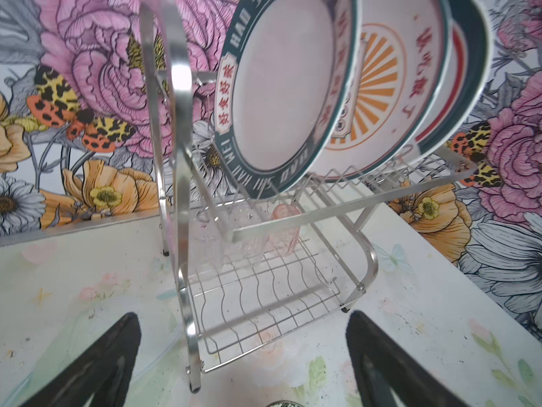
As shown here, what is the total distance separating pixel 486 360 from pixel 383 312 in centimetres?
19.8

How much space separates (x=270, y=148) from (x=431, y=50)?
148mm

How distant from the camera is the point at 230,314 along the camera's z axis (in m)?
0.42

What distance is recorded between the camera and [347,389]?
1.292ft

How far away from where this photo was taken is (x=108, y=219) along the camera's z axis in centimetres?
49.5

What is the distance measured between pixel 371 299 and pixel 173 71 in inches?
21.70

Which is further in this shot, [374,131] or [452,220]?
[452,220]

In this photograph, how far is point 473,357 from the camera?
50.2 cm

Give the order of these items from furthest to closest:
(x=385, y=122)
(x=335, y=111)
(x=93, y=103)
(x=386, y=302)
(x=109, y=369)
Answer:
(x=386, y=302), (x=93, y=103), (x=385, y=122), (x=335, y=111), (x=109, y=369)

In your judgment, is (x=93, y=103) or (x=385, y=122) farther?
(x=93, y=103)

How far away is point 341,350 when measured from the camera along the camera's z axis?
434 mm

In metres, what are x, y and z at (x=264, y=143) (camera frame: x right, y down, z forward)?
(-0.009, -0.059, 0.239)

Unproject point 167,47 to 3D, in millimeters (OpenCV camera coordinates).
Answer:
(-62, -87, 127)

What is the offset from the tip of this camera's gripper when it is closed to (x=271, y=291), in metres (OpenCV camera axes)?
(0.009, 0.118, 0.378)

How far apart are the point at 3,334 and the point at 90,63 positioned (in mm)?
405

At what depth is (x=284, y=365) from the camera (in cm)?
38.9

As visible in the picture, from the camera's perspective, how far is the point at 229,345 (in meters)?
0.38

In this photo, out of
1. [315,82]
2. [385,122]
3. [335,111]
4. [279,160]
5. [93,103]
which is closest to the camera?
[335,111]

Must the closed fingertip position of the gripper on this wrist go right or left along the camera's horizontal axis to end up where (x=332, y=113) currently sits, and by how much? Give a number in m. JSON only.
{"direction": "right", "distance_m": 0.050}

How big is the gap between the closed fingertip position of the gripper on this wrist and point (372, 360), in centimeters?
4.8

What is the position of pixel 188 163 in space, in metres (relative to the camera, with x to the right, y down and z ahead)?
(-0.060, -0.027, 0.158)

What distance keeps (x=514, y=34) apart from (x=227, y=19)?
0.65 meters

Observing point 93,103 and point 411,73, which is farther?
point 93,103

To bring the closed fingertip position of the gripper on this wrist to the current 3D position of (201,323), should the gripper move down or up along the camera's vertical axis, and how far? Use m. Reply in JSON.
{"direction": "down", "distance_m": 0.146}

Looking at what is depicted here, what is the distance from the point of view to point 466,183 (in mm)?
689

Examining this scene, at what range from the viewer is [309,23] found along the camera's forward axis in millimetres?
179

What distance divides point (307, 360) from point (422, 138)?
359mm
